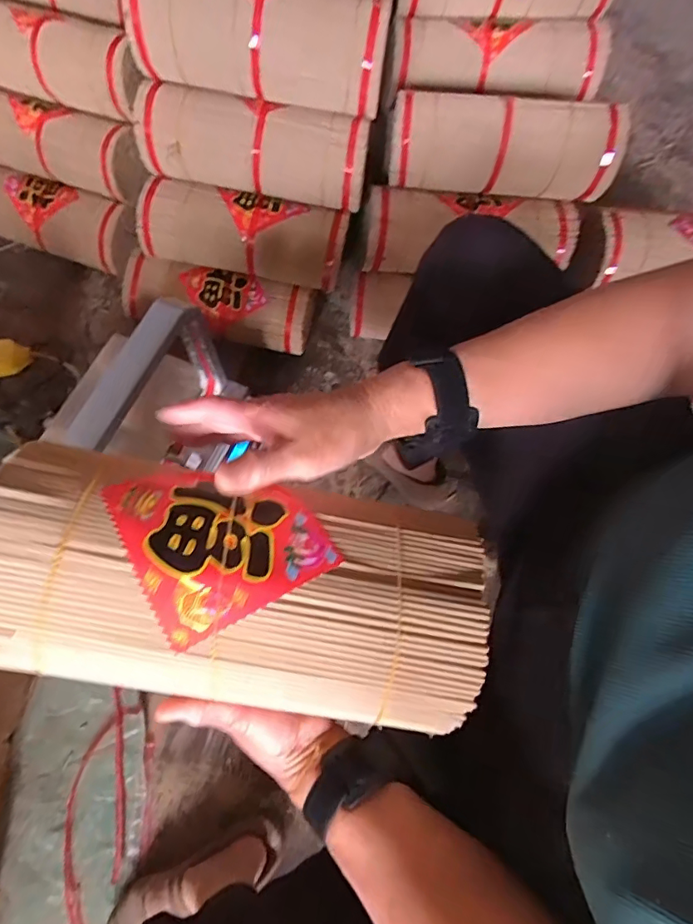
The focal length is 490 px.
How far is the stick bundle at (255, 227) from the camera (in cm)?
77.8
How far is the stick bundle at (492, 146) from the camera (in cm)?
71.7
